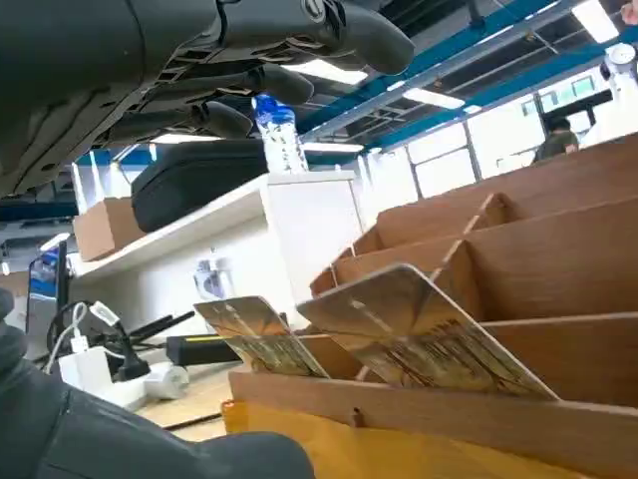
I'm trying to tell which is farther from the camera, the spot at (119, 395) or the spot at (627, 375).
The spot at (119, 395).

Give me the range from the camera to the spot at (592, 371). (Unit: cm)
12 centimetres.

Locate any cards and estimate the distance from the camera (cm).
(419, 334), 11 centimetres

